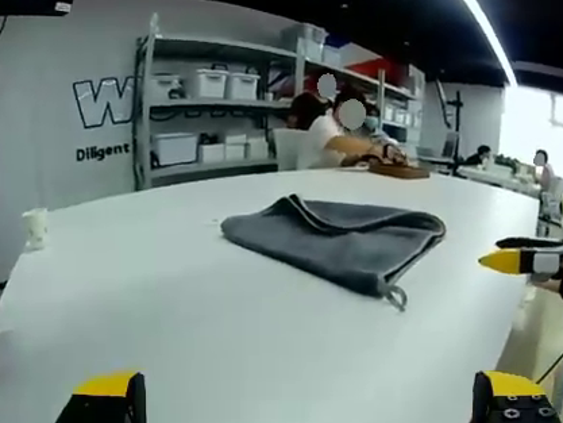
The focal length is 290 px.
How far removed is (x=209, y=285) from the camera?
36.7 centimetres

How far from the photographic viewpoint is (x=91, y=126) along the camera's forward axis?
83.86 inches

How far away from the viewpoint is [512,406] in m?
0.058

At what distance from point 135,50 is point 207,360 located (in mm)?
2971

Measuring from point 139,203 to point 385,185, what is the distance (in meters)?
0.976

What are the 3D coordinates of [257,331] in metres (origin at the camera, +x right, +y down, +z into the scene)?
(-0.027, 0.122, 0.275)

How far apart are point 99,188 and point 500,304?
288.6 centimetres

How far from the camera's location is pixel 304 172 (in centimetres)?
155.0

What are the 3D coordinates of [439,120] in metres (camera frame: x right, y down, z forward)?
(3.303, -2.058, 5.254)

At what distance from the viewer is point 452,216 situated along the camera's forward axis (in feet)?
2.400

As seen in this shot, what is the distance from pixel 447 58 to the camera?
414.7 centimetres

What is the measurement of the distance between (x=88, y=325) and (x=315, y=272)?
31.3 cm

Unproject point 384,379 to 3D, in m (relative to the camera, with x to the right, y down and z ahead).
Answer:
(0.087, 0.142, 0.203)

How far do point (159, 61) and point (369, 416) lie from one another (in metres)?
3.028

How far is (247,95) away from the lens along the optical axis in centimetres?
245.8

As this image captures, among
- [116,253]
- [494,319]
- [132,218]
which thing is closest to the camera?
[494,319]

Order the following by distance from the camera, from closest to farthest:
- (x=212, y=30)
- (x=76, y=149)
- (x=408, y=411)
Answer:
(x=408, y=411), (x=76, y=149), (x=212, y=30)

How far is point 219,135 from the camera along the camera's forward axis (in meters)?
3.035

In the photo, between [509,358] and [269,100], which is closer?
[509,358]

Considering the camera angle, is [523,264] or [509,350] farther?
[509,350]

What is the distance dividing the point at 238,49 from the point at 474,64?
4349mm

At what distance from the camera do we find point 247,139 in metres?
2.888
